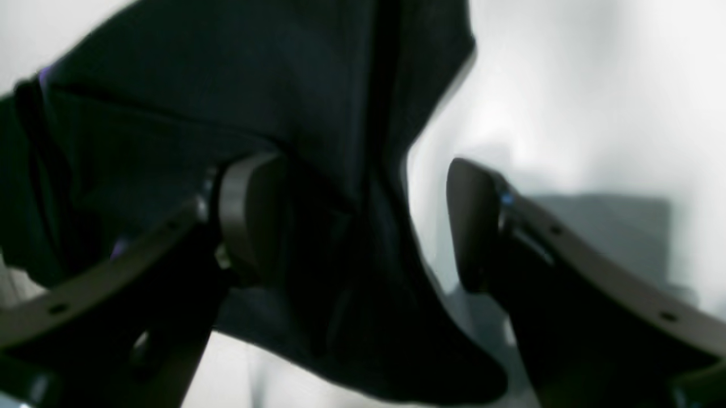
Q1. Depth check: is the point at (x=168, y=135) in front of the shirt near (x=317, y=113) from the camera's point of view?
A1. No.

